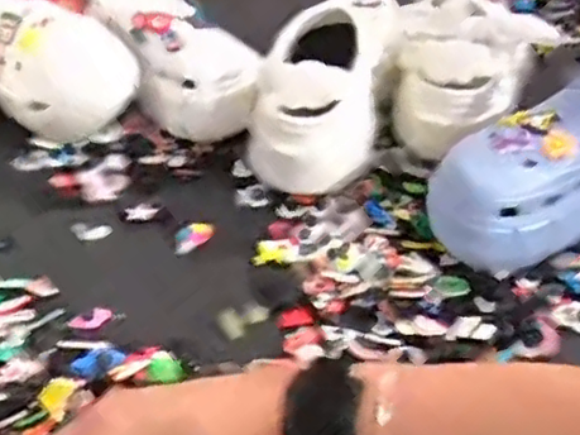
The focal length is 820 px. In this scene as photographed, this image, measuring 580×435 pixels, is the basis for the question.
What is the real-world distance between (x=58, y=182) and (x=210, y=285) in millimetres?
186

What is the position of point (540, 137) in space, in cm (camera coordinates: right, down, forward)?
(19.1, -6.1, 61.7)

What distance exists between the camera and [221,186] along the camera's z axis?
2.467 ft

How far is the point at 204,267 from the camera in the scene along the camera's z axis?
684mm

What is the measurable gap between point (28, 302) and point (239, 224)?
184 mm

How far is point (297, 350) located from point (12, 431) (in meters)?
0.20

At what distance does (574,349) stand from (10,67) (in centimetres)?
55.2

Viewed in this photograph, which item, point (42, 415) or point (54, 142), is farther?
point (54, 142)

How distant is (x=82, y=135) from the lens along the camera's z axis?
793mm

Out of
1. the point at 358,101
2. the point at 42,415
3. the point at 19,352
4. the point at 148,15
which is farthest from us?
the point at 148,15

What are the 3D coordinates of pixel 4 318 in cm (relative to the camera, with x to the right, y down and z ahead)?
(-21.5, 7.7, 63.2)

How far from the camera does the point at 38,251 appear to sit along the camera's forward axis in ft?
2.30

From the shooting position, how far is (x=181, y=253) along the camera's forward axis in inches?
27.53

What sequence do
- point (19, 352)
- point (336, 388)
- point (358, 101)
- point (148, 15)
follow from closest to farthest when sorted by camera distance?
point (336, 388)
point (19, 352)
point (358, 101)
point (148, 15)

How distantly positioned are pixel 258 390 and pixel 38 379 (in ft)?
0.82

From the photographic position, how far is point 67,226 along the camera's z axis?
2.355 ft

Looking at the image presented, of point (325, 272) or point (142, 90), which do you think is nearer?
point (325, 272)

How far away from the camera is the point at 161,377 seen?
1.857 feet

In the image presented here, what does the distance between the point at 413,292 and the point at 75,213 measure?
0.992 ft

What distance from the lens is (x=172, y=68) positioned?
0.77 meters

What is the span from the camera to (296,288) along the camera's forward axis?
0.64 meters

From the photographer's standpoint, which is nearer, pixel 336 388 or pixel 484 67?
pixel 336 388

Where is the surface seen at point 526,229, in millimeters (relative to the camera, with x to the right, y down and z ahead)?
(181, 9, 614)
